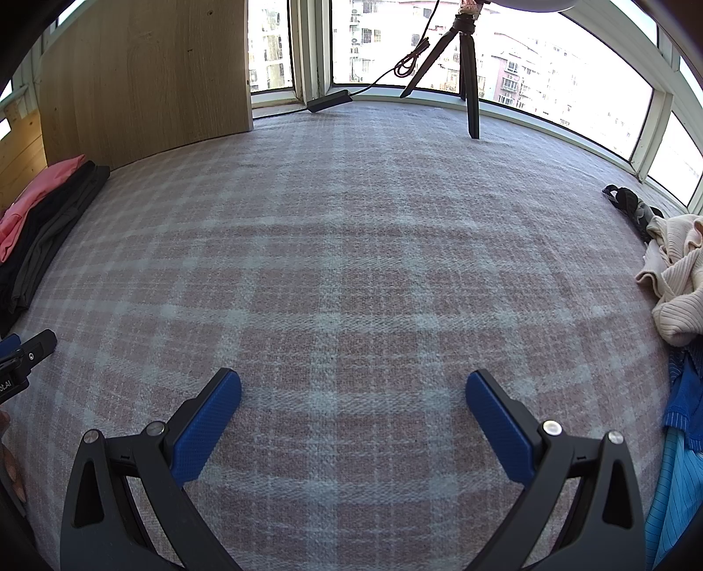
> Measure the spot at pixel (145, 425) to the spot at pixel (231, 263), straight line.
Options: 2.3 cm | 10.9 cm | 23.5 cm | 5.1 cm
10.9 cm
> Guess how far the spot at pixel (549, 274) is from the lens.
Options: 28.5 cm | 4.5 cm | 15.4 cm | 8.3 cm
15.4 cm
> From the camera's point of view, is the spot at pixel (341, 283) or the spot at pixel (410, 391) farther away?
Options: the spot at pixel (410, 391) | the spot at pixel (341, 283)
the spot at pixel (341, 283)
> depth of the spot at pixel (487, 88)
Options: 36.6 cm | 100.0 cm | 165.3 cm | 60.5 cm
36.6 cm
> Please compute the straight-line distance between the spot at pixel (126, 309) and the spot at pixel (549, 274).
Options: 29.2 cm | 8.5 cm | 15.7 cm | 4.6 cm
29.2 cm
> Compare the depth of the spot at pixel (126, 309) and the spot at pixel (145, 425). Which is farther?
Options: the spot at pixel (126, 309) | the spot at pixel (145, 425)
the spot at pixel (126, 309)
